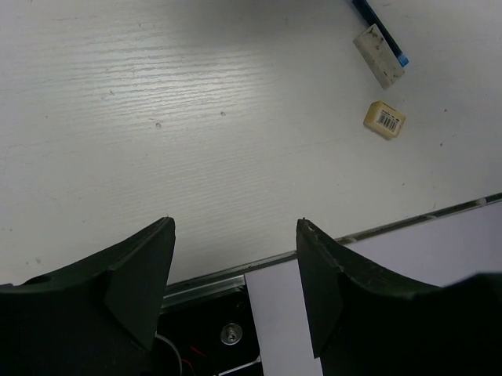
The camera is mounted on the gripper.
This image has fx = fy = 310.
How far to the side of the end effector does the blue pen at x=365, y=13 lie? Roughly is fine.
11 cm to the right.
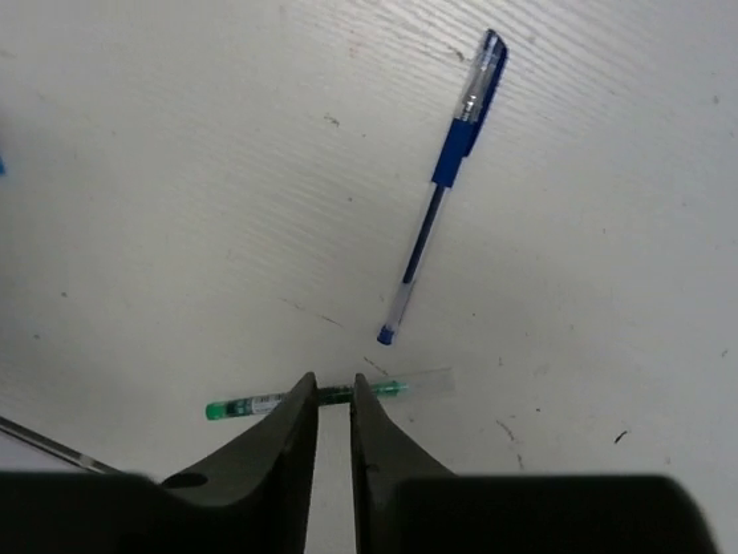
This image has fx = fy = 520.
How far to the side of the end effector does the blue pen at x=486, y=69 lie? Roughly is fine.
6 cm to the right.
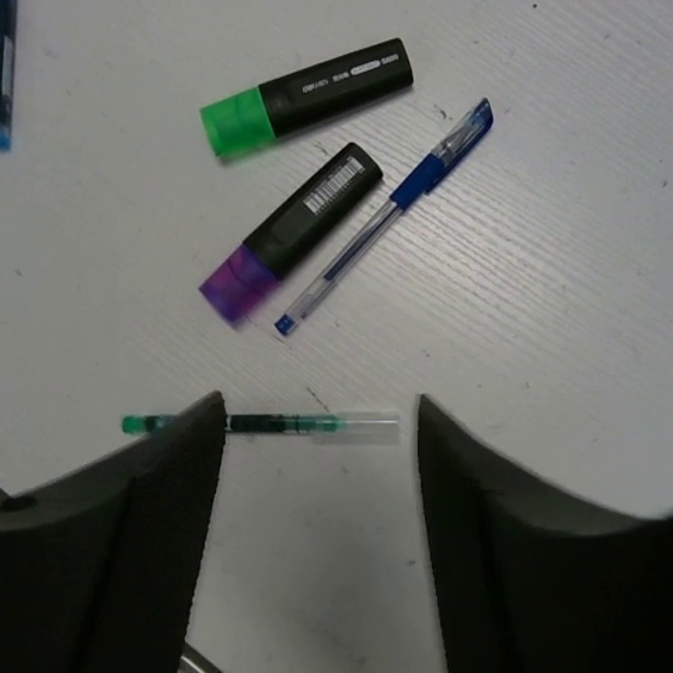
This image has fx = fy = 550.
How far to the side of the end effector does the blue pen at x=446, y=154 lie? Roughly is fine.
6 cm to the right.
